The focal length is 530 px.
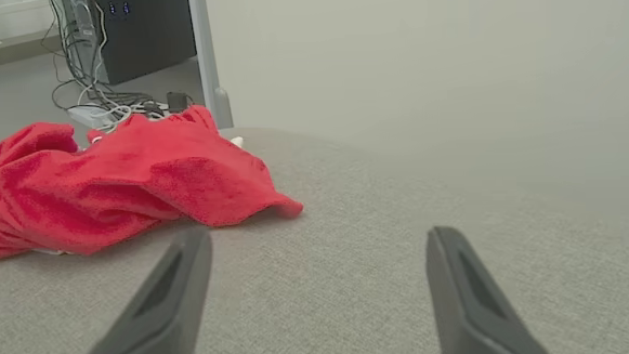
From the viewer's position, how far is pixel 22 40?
8.641ft

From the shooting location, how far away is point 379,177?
43.0 centimetres

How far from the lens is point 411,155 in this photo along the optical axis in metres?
0.837

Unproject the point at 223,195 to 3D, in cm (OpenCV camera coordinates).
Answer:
(-6.0, 1.2, 34.9)

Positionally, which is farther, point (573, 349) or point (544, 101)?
point (544, 101)

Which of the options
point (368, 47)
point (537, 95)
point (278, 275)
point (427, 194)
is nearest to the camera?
point (278, 275)

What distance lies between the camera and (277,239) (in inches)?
13.42

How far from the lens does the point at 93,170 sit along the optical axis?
12.54 inches

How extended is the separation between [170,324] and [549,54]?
0.662 m

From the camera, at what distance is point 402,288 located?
284mm

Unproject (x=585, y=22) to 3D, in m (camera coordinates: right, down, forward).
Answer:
(0.304, -0.174, 0.605)

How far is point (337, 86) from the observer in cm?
89.6

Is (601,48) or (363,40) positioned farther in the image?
(363,40)

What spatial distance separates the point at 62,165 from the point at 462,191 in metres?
0.275

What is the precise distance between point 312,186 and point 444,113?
41.8 cm

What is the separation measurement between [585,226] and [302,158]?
0.238 m

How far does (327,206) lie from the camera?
1.256ft

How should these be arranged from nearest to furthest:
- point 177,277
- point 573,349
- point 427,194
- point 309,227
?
point 177,277 → point 573,349 → point 309,227 → point 427,194

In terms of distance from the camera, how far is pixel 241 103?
109.0cm

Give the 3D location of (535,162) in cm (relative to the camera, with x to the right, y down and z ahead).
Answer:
(29.2, -1.8, 70.8)

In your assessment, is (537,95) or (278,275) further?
(537,95)

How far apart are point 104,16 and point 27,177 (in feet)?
6.093

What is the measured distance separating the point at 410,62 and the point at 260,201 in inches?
19.86
